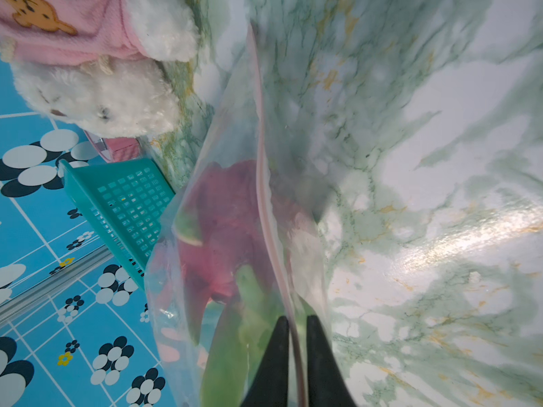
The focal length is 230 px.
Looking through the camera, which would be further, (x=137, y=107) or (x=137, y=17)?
(x=137, y=107)

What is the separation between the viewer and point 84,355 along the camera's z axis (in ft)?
2.420

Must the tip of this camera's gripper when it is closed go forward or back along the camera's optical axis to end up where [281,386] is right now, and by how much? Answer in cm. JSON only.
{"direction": "back", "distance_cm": 3.5}

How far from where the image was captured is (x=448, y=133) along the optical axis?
0.113 metres

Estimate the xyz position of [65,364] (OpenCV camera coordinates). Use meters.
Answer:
(-0.585, 0.428, 0.718)

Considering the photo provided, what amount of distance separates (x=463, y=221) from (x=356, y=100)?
3.71 inches

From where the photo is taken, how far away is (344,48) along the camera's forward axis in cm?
12.6

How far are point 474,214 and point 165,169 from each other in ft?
1.234

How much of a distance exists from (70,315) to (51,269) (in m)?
0.143

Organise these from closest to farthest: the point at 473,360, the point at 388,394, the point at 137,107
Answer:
1. the point at 473,360
2. the point at 137,107
3. the point at 388,394

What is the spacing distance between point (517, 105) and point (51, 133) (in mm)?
650

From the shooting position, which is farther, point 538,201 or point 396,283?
point 396,283

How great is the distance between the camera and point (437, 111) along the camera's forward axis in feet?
0.366

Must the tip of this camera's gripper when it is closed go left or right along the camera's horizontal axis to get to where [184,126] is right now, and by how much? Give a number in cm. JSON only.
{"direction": "left", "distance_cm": 11.0}

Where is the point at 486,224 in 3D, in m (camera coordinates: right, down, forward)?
(0.125, 0.012, 0.121)

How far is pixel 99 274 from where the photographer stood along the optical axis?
82.8 centimetres

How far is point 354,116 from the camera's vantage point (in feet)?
0.463

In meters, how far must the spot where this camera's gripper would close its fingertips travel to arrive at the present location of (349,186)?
0.107

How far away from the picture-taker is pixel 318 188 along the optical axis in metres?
0.188

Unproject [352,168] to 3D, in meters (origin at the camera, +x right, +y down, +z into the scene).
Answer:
(0.059, -0.024, 0.159)

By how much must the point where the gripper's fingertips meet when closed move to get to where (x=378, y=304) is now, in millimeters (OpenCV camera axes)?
(93, 40, 114)

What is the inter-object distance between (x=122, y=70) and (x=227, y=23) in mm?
117

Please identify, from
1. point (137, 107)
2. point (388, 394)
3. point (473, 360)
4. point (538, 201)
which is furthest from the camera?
point (388, 394)

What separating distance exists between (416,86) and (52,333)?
102.9 cm

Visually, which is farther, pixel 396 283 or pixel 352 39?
pixel 396 283

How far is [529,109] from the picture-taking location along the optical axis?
0.294 feet

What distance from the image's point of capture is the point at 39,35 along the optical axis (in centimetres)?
18.5
